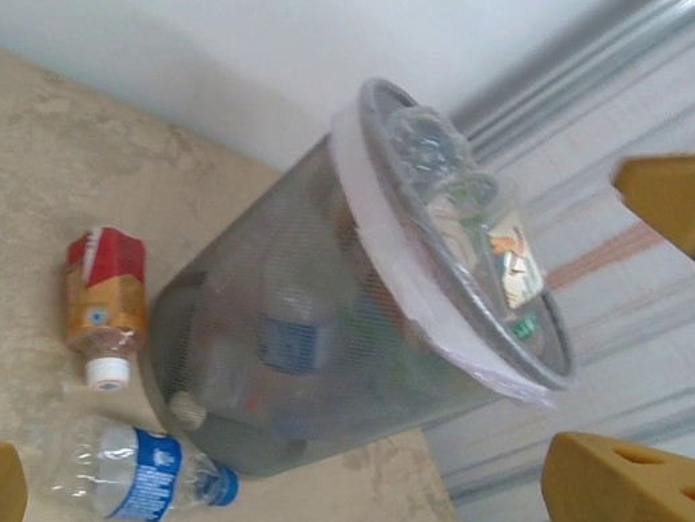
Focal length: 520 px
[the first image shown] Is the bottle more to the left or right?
left
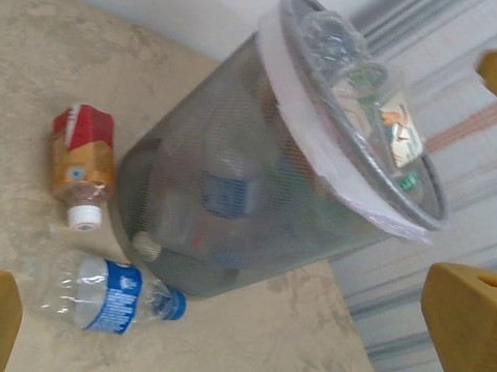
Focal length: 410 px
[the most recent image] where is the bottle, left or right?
left
